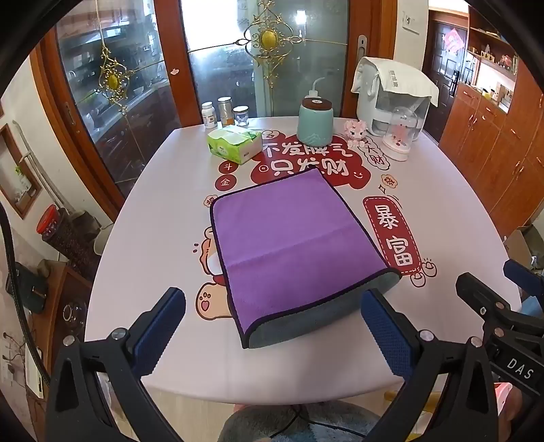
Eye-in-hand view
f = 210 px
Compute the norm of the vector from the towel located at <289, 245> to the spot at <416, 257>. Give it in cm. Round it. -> About 28 cm
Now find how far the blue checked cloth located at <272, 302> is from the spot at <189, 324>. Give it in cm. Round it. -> I can't tell, because I don't see any blue checked cloth.
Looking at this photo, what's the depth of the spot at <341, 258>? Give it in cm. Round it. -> About 37 cm
